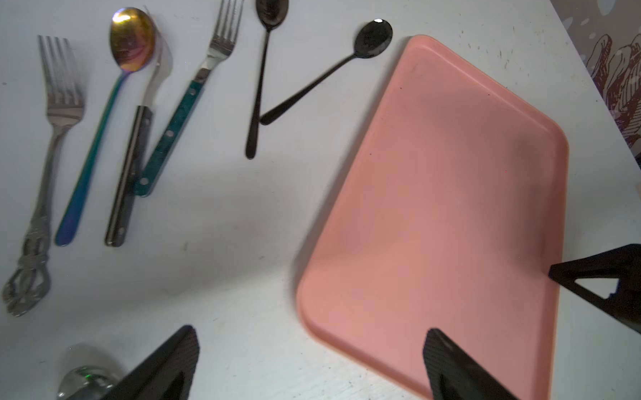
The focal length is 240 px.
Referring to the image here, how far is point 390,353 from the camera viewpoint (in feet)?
0.726

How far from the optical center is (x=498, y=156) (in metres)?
0.326

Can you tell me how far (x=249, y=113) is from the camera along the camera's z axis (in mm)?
248

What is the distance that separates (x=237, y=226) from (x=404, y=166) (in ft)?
0.630

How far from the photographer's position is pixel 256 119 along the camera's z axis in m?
0.246

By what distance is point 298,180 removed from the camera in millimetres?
242

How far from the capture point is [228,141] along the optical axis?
9.23 inches

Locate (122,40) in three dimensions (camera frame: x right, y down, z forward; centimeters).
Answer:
(-18.5, -13.9, 21.9)

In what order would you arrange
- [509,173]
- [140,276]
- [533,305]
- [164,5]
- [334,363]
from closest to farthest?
[140,276]
[334,363]
[164,5]
[533,305]
[509,173]

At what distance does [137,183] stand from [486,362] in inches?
14.26

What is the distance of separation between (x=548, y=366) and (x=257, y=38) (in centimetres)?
45.9

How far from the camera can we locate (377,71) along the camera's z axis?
0.311 meters

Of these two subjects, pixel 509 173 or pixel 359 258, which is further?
pixel 509 173

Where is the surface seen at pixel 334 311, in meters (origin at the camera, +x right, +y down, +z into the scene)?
(0.012, 0.094, 0.218)

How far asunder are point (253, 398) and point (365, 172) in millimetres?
214

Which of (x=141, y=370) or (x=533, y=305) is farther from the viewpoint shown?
(x=533, y=305)

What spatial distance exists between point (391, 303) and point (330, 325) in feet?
0.209

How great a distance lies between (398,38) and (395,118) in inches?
4.99

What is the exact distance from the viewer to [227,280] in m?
0.201

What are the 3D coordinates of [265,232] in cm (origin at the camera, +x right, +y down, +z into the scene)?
(-5.1, 2.8, 22.0)

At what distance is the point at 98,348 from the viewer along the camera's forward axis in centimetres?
16.9

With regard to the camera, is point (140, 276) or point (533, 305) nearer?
point (140, 276)

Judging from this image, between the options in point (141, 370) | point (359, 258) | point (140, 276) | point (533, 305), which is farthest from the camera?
point (533, 305)
